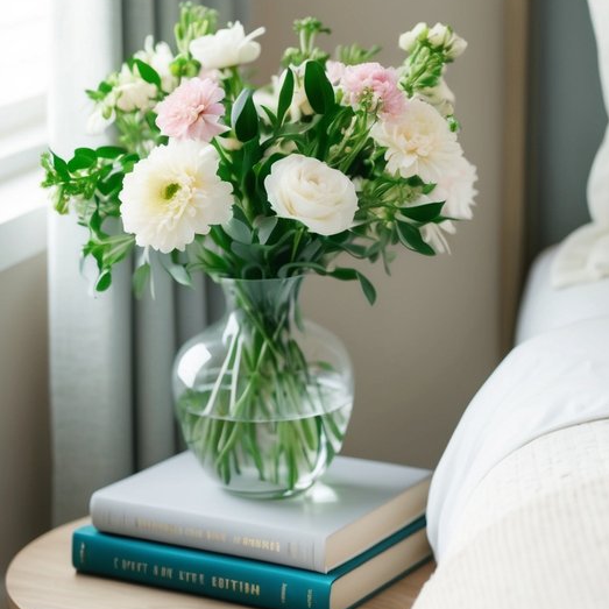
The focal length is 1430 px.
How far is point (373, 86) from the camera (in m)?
1.401
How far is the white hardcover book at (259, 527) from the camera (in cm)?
147.2
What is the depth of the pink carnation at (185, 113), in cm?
137.6
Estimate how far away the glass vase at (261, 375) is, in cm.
147.7
